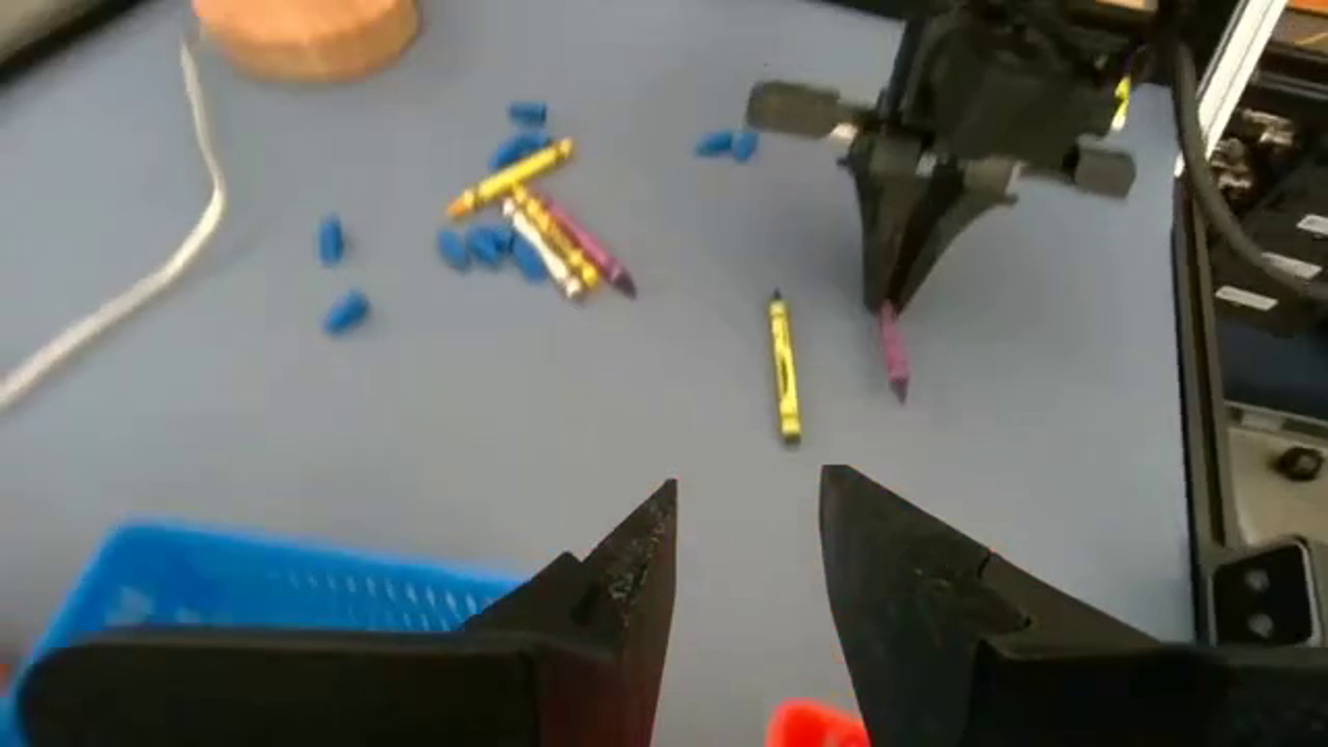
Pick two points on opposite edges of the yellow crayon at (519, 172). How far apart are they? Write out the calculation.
Real size ≈ 8.8 cm
Opposite edges: (447, 211), (572, 145)
Size in pixels = √((572 - 447)² + (211 - 145)²) = 141 px
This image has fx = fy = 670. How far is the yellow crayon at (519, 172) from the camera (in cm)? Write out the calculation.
Distance = focal length × real size / size in pixels = 670 × 8.8 / 141 = 41.8 cm
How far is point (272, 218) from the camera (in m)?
0.38
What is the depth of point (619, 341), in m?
0.34
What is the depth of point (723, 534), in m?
0.29
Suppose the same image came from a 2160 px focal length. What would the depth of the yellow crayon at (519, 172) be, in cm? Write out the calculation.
Distance = focal length × real size / size in pixels = 2160 × 8.8 / 141 = 134.8 cm
